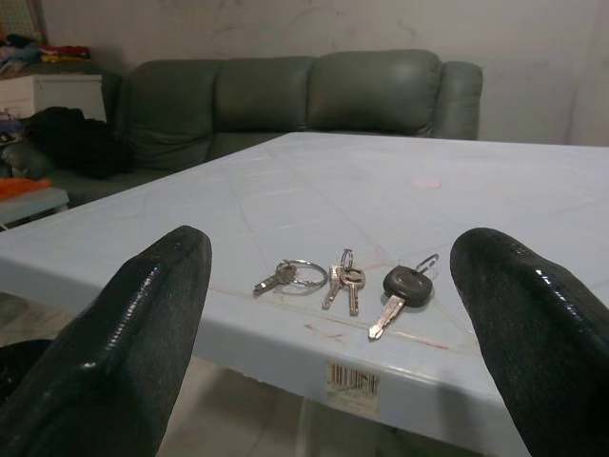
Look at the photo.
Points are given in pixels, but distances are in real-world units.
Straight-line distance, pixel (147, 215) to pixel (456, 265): 16 in.
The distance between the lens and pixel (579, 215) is 17 in.
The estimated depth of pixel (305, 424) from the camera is 29 in.
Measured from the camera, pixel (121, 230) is 16 in away.
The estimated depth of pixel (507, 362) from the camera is 3 in.
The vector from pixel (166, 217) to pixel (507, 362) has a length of 16 in.
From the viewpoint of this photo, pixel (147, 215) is 17 in away.
